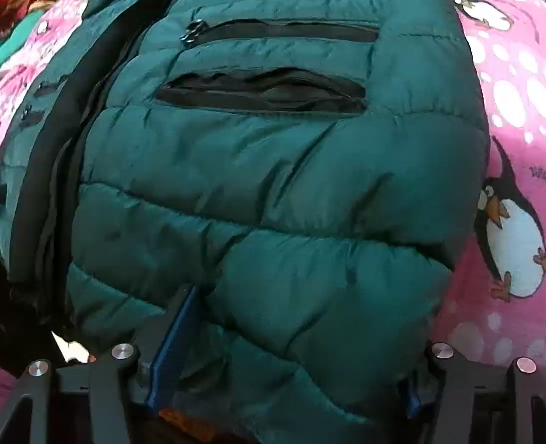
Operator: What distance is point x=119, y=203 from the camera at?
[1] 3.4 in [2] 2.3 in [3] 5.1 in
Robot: 3
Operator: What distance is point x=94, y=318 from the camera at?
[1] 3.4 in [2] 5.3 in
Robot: 2
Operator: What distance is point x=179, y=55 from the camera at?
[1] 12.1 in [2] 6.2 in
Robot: 2
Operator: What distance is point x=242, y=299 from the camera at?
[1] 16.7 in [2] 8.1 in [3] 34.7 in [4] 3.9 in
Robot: 4
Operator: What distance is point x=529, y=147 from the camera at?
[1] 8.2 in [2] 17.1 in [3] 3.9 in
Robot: 3
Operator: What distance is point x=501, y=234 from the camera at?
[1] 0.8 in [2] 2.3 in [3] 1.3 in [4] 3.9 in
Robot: 4
